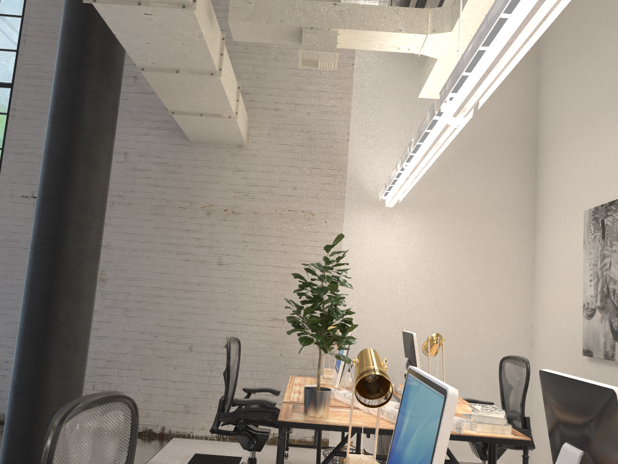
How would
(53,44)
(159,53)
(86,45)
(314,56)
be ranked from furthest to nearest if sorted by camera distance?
1. (53,44)
2. (86,45)
3. (159,53)
4. (314,56)

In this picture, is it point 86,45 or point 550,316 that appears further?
point 550,316

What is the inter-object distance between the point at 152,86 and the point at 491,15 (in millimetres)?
2968

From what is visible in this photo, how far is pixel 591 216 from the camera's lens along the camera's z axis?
14.2 feet

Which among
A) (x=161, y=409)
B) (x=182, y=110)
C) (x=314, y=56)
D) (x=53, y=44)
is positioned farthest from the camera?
(x=53, y=44)

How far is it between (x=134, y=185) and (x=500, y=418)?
4186 mm

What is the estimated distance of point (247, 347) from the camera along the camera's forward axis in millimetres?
5378

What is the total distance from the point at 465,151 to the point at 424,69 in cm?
176

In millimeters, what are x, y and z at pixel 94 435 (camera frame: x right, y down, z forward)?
(-588, 534, 1468)

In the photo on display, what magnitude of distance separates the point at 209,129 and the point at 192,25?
1.96 meters

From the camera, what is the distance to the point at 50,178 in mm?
4149

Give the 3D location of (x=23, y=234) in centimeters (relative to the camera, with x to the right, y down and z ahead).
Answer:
(-295, -6, 552)

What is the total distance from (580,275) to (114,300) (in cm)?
437

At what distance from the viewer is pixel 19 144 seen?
5646 millimetres

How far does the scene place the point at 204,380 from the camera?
5335 mm

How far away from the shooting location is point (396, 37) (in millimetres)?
3396

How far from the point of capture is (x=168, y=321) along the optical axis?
541 centimetres

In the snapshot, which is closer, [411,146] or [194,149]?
[411,146]

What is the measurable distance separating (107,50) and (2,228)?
7.86ft

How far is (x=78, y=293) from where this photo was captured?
4.13 metres

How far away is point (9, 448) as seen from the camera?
3.91 meters

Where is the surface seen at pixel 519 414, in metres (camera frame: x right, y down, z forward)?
(1.66, 1.37, 4.23)

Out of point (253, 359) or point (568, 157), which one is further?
point (253, 359)
